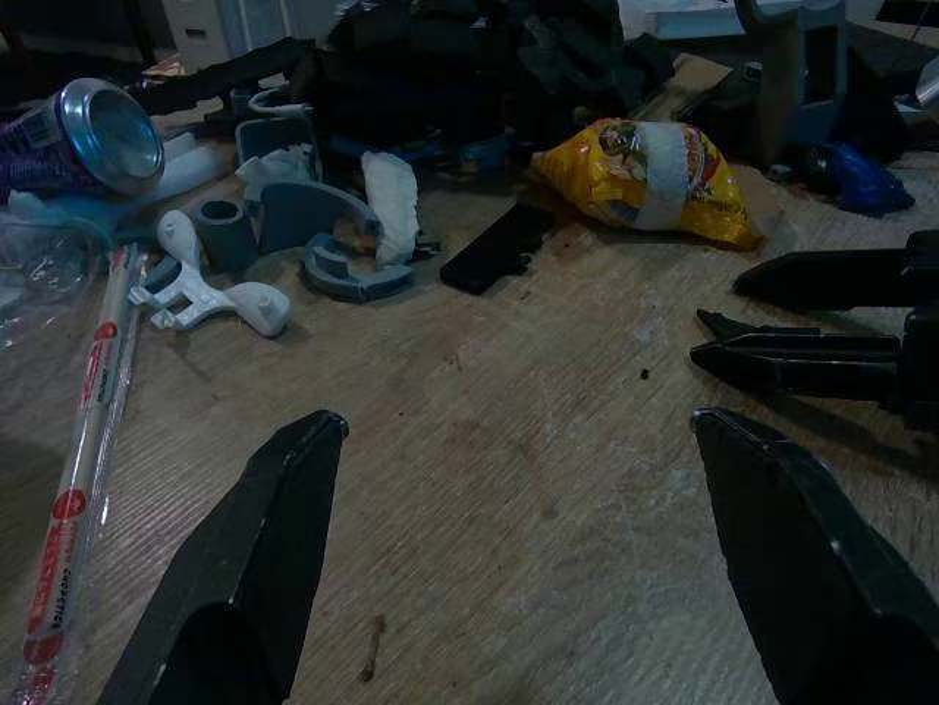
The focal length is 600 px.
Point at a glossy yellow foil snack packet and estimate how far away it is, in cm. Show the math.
Pixel: (646, 175)
Edges: (533, 156), (740, 190)
Size in pixels = √((740 - 533)² + (190 - 156)²) = 210 px
Actual size ≈ 11.7 cm
Depth = focal length · actual size / size in pixels = 600 · 11.7 / 210 = 33.4 cm
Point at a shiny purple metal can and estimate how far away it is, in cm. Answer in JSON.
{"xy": [88, 138], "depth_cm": 29.6}
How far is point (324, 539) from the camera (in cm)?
9.0
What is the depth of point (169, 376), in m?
0.246
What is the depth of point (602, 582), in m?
0.181
